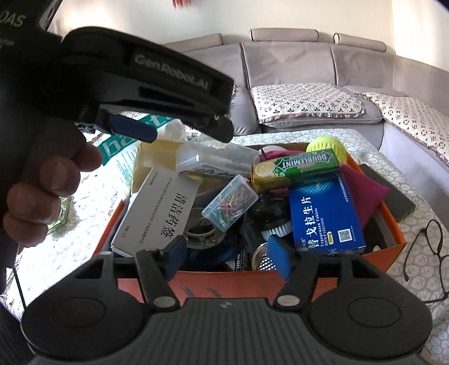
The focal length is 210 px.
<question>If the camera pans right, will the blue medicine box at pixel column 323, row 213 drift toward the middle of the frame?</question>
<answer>yes</answer>
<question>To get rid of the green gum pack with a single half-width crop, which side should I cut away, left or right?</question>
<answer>right</answer>
